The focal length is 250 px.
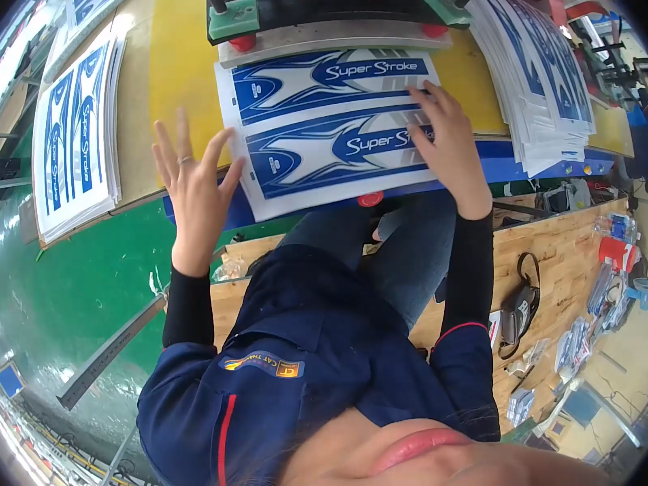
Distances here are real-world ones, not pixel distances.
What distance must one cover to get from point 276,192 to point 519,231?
2.500 feet

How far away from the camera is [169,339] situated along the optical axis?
0.966 ft

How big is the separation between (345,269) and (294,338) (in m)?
0.269

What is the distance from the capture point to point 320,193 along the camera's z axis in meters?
0.331

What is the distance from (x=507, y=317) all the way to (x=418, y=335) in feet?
1.152

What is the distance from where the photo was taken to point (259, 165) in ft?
0.973

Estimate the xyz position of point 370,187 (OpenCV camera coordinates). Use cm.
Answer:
(6.3, -7.6, 33.2)

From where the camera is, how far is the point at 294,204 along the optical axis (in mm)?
333

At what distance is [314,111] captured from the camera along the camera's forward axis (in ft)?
0.921

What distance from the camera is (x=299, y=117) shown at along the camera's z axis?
0.282 m

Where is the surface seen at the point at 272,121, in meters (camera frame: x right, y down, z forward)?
(-0.064, -0.152, 0.282)

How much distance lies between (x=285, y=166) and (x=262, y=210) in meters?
0.071

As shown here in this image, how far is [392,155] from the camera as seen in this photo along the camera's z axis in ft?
1.002

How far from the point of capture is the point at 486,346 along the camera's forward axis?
26.8cm

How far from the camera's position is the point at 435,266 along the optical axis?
1.639 ft

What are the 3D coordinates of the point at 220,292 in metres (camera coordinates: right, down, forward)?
(-0.274, 0.131, 0.614)

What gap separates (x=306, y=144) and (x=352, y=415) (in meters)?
0.297
